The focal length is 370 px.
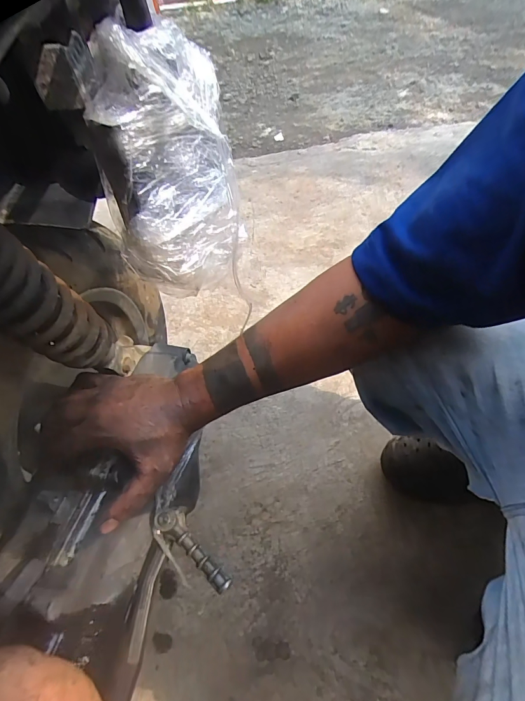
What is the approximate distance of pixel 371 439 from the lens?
67.6cm

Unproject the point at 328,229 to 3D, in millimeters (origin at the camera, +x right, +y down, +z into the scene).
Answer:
(184, -337, 1025)

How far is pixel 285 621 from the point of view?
0.522m

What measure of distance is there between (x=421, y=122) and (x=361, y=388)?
5.503ft

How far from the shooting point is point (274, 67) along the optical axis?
6.734 feet

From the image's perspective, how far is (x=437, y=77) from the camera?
1922mm

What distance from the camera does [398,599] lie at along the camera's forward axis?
0.529 metres

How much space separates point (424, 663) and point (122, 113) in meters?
0.682

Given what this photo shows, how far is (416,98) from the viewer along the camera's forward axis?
178.4cm

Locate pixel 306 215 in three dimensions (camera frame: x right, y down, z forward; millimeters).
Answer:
(126, -388, 1059)

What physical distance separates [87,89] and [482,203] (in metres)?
0.226

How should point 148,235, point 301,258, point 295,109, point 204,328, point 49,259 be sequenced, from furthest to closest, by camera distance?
point 295,109 > point 301,258 > point 204,328 > point 49,259 > point 148,235

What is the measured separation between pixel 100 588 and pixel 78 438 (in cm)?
11.1

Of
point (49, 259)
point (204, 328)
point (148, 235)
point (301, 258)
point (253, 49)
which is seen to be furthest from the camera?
point (253, 49)

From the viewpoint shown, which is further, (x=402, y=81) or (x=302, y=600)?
(x=402, y=81)

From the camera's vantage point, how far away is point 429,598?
0.530 metres

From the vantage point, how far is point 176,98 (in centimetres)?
19.6

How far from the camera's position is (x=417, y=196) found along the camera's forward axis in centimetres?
26.8

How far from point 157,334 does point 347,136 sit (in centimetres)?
135.6

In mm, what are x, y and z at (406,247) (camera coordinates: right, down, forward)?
(100, -72, 256)

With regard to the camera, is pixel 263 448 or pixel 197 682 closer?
pixel 197 682

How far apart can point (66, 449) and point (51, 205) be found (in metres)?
0.184

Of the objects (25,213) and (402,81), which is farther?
(402,81)
